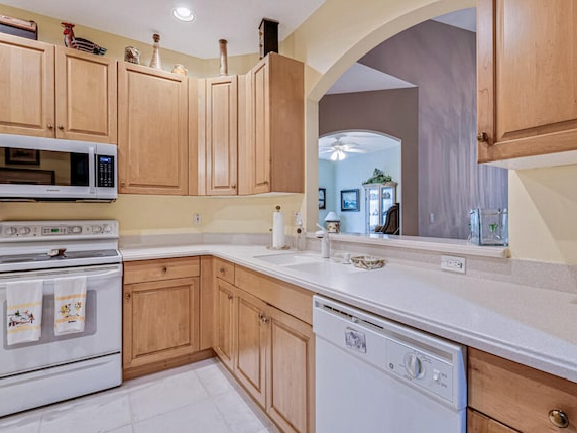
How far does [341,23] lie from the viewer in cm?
202

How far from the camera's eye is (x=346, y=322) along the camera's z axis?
1106 millimetres

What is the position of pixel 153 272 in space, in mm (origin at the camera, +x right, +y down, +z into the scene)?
(-983, 406, 2267)

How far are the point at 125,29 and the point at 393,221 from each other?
3.75 meters

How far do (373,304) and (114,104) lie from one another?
94.2 inches

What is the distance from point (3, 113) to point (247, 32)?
5.96 ft

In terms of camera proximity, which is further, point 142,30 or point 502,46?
point 142,30

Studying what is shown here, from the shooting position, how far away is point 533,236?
1.16 metres

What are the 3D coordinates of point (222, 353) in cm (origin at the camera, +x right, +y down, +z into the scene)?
(-49, 102, 230)

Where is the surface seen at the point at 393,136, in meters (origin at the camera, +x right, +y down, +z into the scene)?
(1.46, -1.10, 4.24)

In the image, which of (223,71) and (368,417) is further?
(223,71)

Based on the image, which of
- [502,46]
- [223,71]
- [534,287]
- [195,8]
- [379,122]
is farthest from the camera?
[379,122]

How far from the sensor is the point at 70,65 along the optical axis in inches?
87.0

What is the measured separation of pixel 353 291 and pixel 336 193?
8.28 meters

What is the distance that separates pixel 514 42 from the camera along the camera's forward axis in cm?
91

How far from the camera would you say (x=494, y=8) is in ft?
3.16

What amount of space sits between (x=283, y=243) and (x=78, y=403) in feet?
5.53

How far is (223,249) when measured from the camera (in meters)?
2.48

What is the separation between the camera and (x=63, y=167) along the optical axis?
2154 millimetres

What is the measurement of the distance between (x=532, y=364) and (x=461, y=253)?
0.77 metres

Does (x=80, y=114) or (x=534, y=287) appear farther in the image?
(x=80, y=114)

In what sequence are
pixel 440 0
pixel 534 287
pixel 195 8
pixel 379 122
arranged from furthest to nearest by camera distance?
pixel 379 122, pixel 195 8, pixel 440 0, pixel 534 287

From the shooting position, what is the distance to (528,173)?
1175 mm
